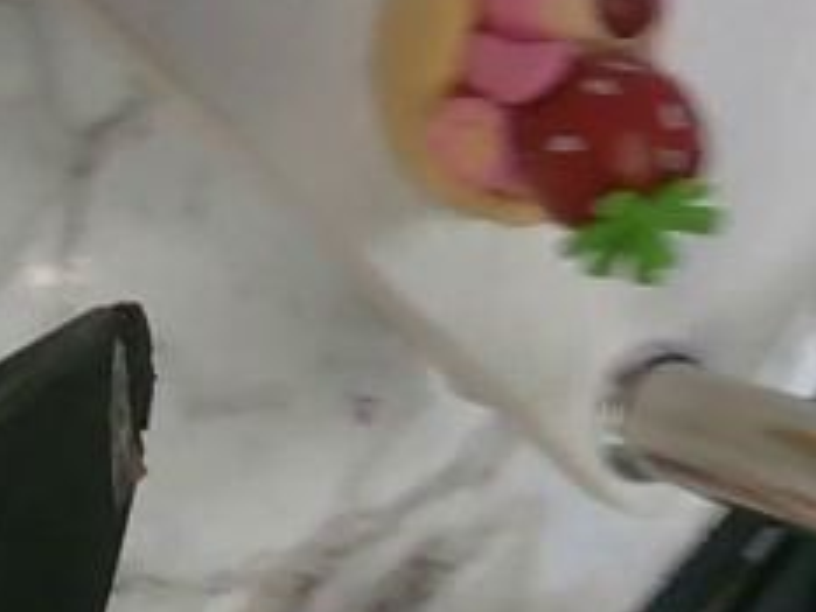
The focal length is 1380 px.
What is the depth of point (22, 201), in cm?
27.5
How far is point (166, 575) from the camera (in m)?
0.30
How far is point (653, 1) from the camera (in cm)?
23.4
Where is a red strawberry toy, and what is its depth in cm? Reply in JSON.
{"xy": [604, 148], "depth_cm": 21.5}
